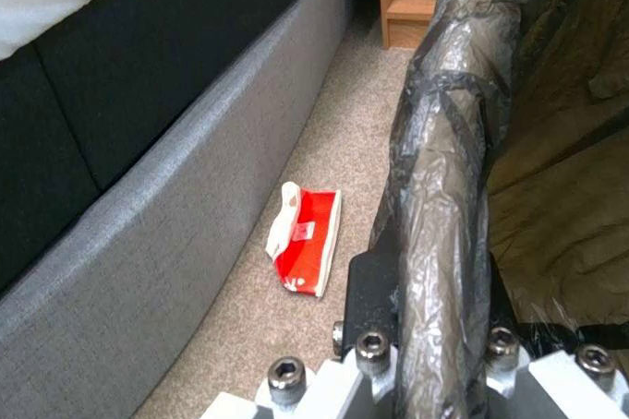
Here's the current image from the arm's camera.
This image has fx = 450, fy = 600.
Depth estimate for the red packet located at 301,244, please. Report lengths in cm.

65.5

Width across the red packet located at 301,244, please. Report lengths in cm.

9.5

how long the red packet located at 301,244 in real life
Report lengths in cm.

14.0

